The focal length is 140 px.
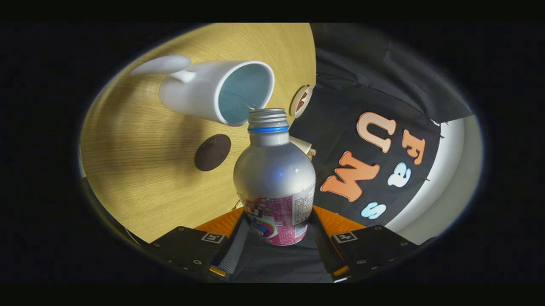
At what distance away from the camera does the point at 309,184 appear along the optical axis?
9.8cm

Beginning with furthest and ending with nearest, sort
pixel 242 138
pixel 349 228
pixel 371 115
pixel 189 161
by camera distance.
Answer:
1. pixel 371 115
2. pixel 242 138
3. pixel 189 161
4. pixel 349 228

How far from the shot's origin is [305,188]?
0.095 m

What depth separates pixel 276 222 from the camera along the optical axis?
103 millimetres

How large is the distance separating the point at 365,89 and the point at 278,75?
80.4cm

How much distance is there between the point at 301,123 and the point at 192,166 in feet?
2.611

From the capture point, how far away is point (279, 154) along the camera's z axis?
94 mm

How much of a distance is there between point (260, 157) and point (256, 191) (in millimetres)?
27

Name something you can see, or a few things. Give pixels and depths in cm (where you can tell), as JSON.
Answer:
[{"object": "wood-grain table", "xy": [140, 170]}, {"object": "small round cream disc", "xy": [301, 101], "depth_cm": 63.9}, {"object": "black cloth wall", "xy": [366, 76], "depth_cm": 64.1}]

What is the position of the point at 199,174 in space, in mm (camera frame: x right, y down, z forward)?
(-183, 54, 286)

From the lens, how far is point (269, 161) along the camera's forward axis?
3.60 inches

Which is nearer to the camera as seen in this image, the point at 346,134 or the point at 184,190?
the point at 184,190

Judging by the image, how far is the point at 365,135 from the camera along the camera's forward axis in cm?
79.9

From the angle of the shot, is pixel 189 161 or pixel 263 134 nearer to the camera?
pixel 263 134

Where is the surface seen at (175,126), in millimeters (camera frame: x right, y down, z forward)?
(-149, -50, 156)

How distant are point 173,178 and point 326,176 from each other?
82.2 centimetres

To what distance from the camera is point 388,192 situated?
2.302 ft

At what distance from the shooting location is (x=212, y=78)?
3.18 inches
